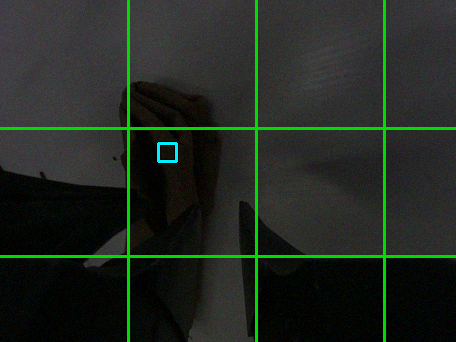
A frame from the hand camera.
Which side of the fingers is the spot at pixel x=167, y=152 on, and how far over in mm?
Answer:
33 millimeters left
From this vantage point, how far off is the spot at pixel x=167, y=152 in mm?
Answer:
176 millimeters
